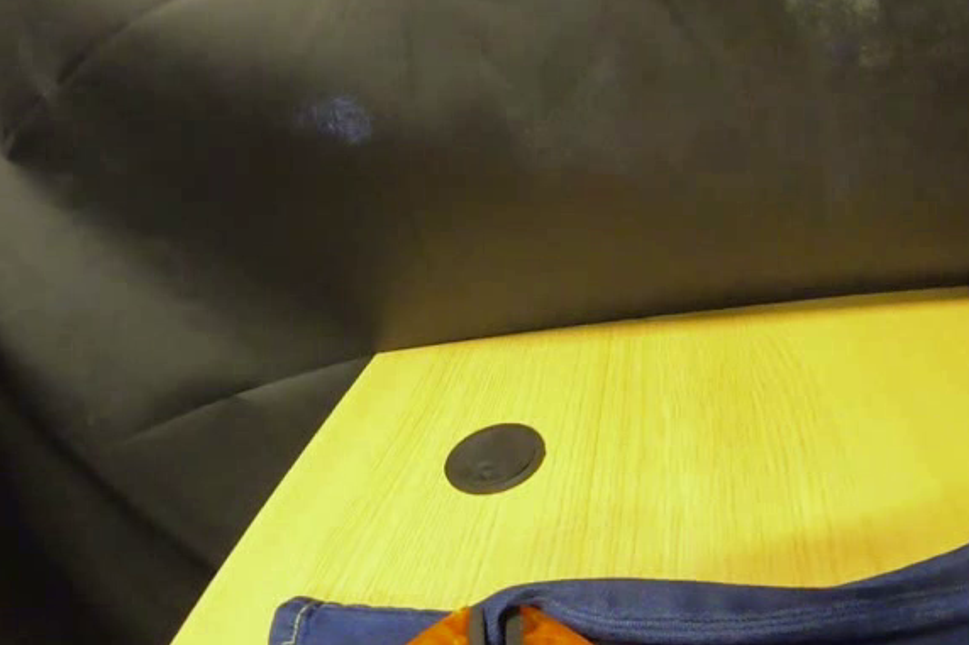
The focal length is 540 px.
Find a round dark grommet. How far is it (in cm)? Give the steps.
Location: (493, 457)
Edges: (449, 482), (540, 436)
Span in pixels = √((540 - 449)² + (482 - 436)²) = 102 px
Actual span ≈ 5.4 cm
Distance = focal length × actual span / span in pixels = 540 × 5.4 / 102 = 28.6 cm
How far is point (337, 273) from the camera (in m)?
0.348
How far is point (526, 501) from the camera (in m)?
0.244
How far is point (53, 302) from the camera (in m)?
0.364
